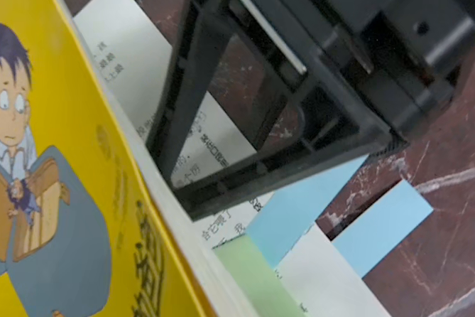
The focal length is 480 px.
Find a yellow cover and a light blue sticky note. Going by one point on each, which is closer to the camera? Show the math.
Yellow cover: at (37, 251), depth ≈ 16.7 cm
Light blue sticky note: at (397, 213), depth ≈ 22.7 cm
Compare the depths: 16.7 < 22.7
Closer: yellow cover
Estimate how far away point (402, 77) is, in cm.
13.3
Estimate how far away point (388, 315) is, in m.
0.21
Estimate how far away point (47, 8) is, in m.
0.15
